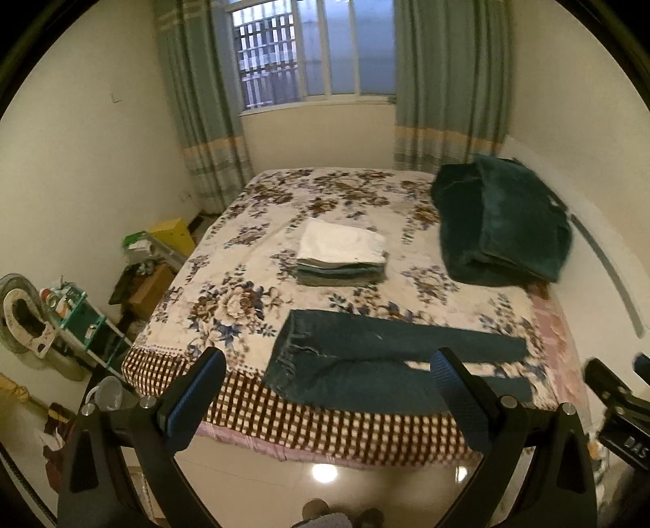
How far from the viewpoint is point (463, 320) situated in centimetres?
78.5

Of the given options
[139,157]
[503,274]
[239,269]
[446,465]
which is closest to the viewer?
[446,465]

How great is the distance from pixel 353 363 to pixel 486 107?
1880 mm

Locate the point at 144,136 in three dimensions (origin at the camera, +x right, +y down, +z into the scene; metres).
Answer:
(-1.473, -1.117, 1.359)

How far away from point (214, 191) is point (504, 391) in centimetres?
254.0

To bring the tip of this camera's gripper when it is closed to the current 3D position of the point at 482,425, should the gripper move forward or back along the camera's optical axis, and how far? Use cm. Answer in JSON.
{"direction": "back", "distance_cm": 6.1}

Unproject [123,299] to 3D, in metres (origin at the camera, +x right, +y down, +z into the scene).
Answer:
(-1.357, 0.169, 1.240)

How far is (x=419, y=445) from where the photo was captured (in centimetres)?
52.3

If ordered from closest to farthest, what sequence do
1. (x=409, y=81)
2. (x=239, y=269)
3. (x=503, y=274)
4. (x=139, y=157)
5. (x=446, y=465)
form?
(x=446, y=465) < (x=503, y=274) < (x=239, y=269) < (x=409, y=81) < (x=139, y=157)

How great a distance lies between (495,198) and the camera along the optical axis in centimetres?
79.9

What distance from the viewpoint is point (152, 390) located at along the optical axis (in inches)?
25.65

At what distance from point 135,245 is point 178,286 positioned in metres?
0.754

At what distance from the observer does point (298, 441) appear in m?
0.558

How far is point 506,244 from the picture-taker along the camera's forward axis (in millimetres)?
710

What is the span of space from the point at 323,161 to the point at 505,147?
4.837 feet

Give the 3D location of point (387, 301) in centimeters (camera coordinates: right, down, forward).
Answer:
(22.1, 9.6, 88.1)

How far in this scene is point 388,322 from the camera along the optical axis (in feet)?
2.651

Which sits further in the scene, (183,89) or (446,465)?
(183,89)

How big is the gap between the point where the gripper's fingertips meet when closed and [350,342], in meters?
0.653

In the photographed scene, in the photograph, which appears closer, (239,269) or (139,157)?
(239,269)

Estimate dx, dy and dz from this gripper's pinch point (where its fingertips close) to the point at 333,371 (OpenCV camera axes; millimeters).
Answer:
(19, 248, 554)

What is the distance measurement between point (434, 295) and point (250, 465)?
108.5 centimetres

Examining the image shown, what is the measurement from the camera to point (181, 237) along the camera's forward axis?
1734 mm

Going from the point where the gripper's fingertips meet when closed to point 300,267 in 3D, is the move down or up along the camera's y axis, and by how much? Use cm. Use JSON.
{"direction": "up", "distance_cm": 6.0}

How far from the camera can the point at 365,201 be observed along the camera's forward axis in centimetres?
134.2

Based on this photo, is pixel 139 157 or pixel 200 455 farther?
pixel 139 157

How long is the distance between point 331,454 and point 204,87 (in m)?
2.402
